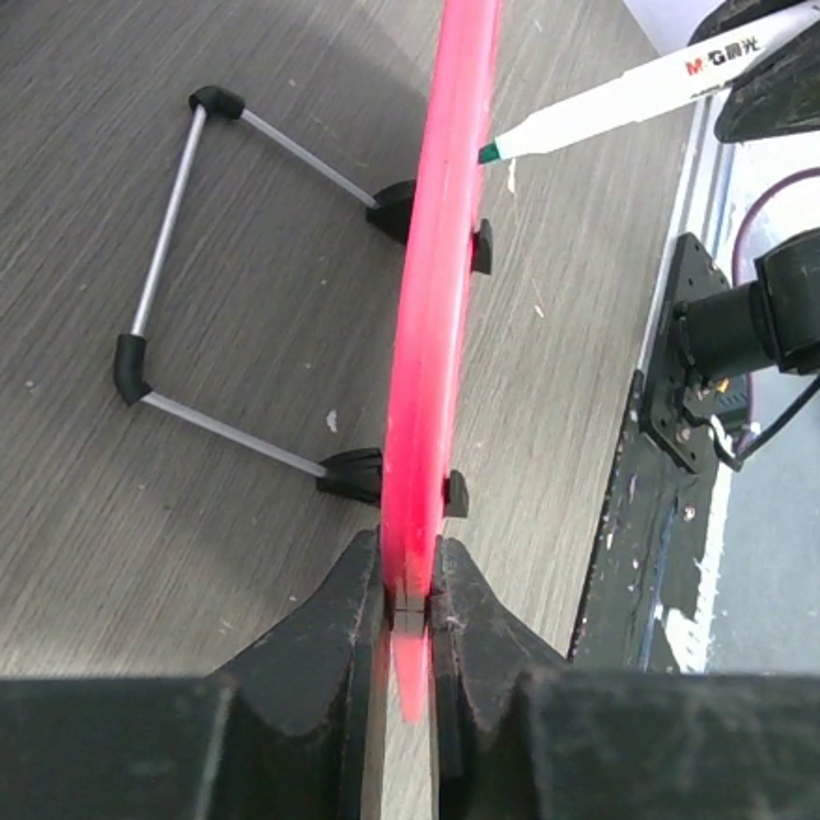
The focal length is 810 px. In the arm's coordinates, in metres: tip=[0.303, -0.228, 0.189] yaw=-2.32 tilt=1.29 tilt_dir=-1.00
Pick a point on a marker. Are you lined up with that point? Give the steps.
Marker: at (690, 73)
Spot straight below the gripper: (78, 629)
Error right in the image ≈ 0.028 m
Error up in the image ≈ 0.089 m
Image right, in the arm's axes = (cos(yaw), sin(yaw)) = (cos(-2.32), sin(-2.32)) = (-0.681, -0.732)
Image up, in the arm's axes = (-sin(yaw), cos(yaw)) = (0.732, -0.681)
Move = error right × image right + error up × image up = 0.028 × (-0.681, -0.732) + 0.089 × (0.732, -0.681) = (0.046, -0.081) m
New position = tip + move = (0.303, -0.228) + (0.046, -0.081) = (0.349, -0.309) m
Length of the move = √(0.046² + (-0.081)²) = 0.093 m
Lined up (within 0.02 m)? 0.093 ≥ 0.02, so no
